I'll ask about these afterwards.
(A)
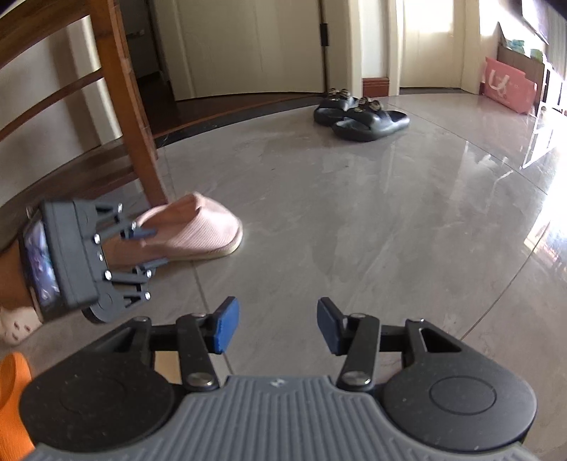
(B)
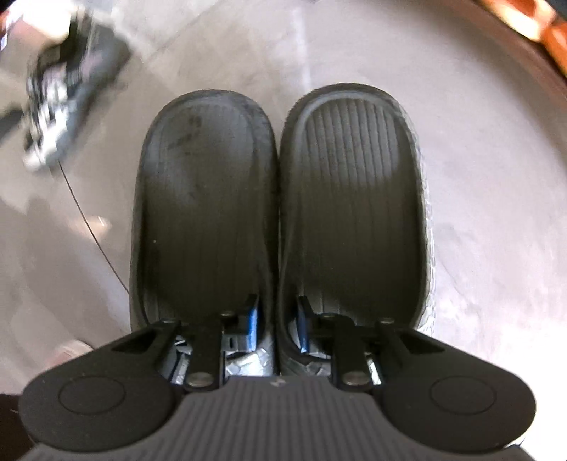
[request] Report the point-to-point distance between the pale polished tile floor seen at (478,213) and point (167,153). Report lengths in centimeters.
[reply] 24.4
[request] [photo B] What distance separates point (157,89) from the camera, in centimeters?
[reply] 23.6
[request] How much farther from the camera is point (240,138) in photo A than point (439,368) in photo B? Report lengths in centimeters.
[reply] 60.2
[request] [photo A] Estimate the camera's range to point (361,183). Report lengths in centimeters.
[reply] 46.0
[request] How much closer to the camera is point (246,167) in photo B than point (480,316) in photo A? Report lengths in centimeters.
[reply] 9.7
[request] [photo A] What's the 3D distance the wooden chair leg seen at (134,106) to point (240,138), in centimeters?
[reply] 36.0
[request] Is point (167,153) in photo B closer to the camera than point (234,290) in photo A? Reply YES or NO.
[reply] YES
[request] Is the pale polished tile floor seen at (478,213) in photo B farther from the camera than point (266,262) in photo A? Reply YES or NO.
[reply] NO
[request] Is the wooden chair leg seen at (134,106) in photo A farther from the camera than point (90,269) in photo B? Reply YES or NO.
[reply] YES
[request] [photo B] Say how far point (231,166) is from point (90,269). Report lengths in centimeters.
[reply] 23.2
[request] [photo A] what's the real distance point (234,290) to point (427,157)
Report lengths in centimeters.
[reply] 51.1
